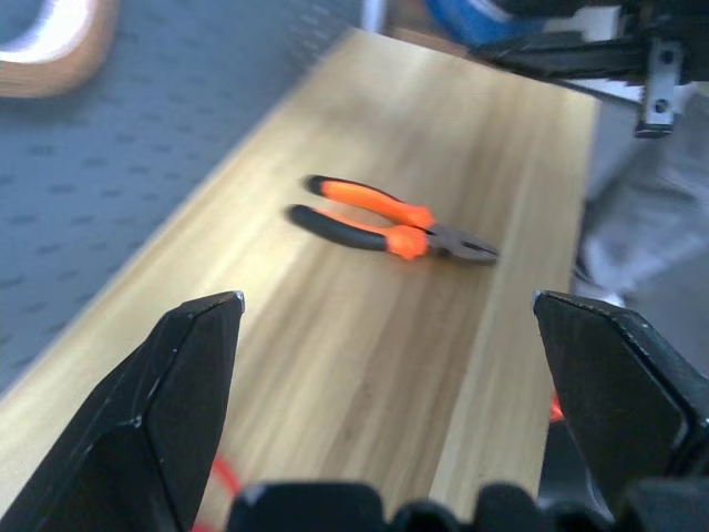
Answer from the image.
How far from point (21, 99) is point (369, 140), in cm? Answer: I'd say 25.8 cm.
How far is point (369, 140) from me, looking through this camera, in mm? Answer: That's 387 mm.
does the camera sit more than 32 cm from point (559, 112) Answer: yes
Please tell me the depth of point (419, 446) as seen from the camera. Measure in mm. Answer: Somewhere near 241 mm.
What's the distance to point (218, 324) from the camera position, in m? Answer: Estimated at 0.089 m.
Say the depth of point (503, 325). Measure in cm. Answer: It's 28.9 cm away.
